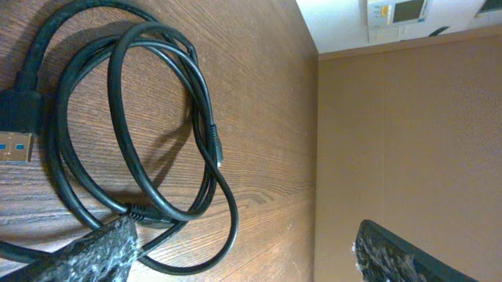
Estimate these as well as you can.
Give the lateral move that would center the gripper on the USB plug at pixel (16, 145).
A: right 4.1 inches
B: left 4.1 inches
-> B
Tool tip moves 1.6 inches along its heading. Still short of the USB plug at pixel (16, 145) afterwards?
A: No
B: Yes
-> A
The USB plug at pixel (16, 145) relative to the end effector axis, up/down, as seen from the wrist camera?
A: down 0.9 inches
B: up 0.9 inches
-> B
